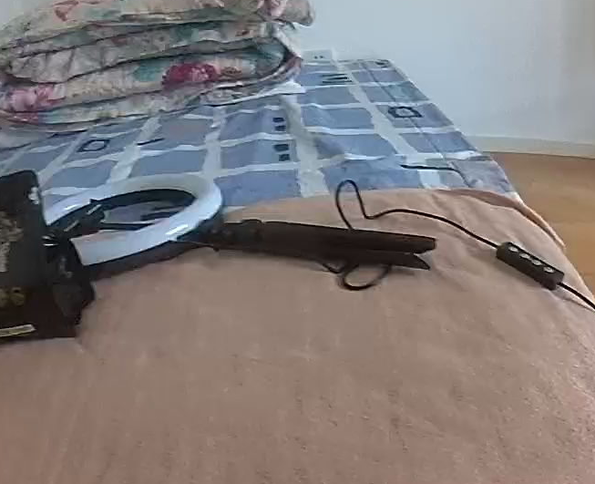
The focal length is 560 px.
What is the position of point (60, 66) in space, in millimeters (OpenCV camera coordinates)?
(-491, -416, 1114)

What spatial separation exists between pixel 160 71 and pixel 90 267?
0.749m

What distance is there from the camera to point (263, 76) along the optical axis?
118.7 centimetres

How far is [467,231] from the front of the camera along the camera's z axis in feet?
1.842

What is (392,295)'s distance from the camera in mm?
477

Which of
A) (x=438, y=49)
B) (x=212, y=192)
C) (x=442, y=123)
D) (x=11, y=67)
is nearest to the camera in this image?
(x=212, y=192)

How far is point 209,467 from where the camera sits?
1.053 feet

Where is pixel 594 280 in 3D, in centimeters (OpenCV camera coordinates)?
(64.0, 4.1, 110.1)

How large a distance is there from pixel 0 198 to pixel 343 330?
0.308 m

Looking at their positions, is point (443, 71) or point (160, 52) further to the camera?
point (443, 71)

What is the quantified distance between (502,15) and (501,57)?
14.3 cm

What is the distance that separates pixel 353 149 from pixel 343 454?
0.598m

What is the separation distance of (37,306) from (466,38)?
1.544 m

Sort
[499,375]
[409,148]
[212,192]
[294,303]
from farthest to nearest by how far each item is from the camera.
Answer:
[409,148]
[212,192]
[294,303]
[499,375]

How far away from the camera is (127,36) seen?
1114 mm

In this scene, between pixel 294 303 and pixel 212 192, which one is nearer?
pixel 294 303

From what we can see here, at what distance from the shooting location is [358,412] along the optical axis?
13.96 inches

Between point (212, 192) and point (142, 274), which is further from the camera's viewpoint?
point (212, 192)

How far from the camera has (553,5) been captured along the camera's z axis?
153.7 cm

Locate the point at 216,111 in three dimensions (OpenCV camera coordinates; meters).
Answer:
(-0.160, -0.277, 1.139)

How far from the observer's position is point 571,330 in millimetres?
422

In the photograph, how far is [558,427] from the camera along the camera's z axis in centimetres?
32.9

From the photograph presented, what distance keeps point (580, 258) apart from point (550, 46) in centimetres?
81.4
